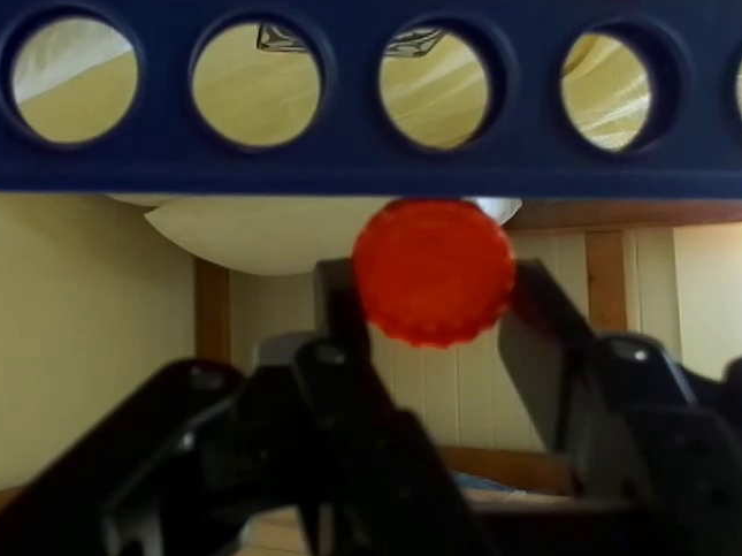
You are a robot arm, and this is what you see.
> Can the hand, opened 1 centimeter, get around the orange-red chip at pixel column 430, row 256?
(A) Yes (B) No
B
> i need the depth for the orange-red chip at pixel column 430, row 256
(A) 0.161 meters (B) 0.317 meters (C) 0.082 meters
A
